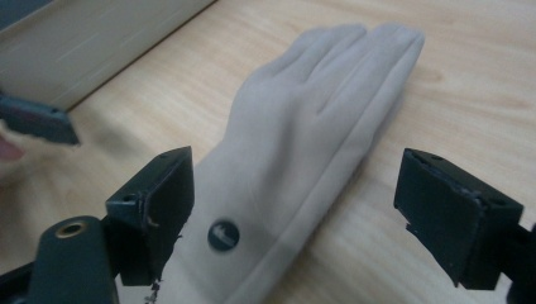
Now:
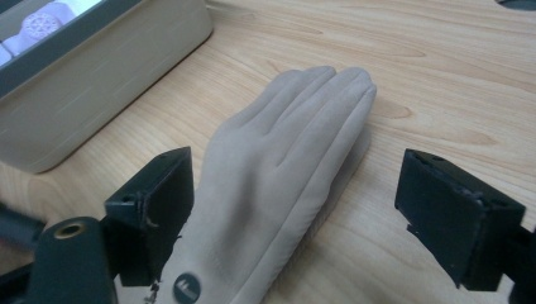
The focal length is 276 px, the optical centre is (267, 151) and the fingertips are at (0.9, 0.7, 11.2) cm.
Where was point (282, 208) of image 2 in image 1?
[323, 156]
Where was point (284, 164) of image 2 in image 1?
[327, 110]
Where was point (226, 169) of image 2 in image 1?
[261, 116]
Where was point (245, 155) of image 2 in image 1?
[283, 101]
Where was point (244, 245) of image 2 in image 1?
[282, 192]
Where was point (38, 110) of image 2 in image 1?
[40, 52]
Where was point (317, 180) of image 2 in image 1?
[362, 129]
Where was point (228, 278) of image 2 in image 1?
[266, 224]
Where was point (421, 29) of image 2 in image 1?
out of view
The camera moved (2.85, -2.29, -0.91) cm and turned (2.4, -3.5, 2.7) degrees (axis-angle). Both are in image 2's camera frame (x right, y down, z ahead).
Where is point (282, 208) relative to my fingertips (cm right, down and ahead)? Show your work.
Match in image 1: (323, 156)
Lens distortion: small
With the camera's turn undone = (323, 156) rotated by (-2.4, 3.5, -2.7) degrees = (341, 165)
Shift in x = 341 - 282 = 59 px
Pixels from centre = 341 - 267 = 74 px
Depth = (focal length · move right - pixels from centre · move ahead) / shift = (276 · 2.85 - 74 · (-0.91)) / 59 = (786.6 - (-67.34)) / 59 = 853.94 / 59 = 14.5 cm
Right of the camera = (x - centre x) · depth / focal length = (282 - 267) · 14.5 / 276 = 0.8 cm
Down from the camera = (y - centre y) · depth / focal length = (208 - 151) · 14.5 / 276 = 3.0 cm
From the fingertips = (right, down, depth) - fingertips = (0.8, 3.0, 14.5) - (0.9, 0.7, 11.2) = (-0.1, 2.3, 3.3) cm
If I closed now, would that point be between the fingertips? no
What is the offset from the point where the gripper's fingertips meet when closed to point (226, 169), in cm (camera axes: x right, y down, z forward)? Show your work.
Match in image 1: (261, 116)
Lens distortion: small
With the camera's turn undone = (261, 116) rotated by (-2.4, 3.5, -2.7) degrees = (276, 128)
Shift in x = 276 - 226 = 50 px
Pixels from centre = 276 - 267 = 9 px
Depth = (focal length · move right - pixels from centre · move ahead) / shift = (276 · 2.85 - 9 · (-0.91)) / 50 = (786.6 - (-8.19)) / 50 = 794.79 / 50 = 15.9 cm
Right of the camera = (x - centre x) · depth / focal length = (226 - 267) · 15.9 / 276 = -2.4 cm
Down from the camera = (y - centre y) · depth / focal length = (169 - 151) · 15.9 / 276 = 1.0 cm
From the fingertips = (right, down, depth) - fingertips = (-2.4, 1.0, 15.9) - (0.9, 0.7, 11.2) = (-3.3, 0.3, 4.7) cm
If I closed now, would that point be between the fingertips? no
